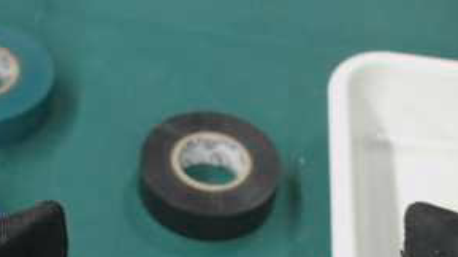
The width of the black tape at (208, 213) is 62 millimeters.
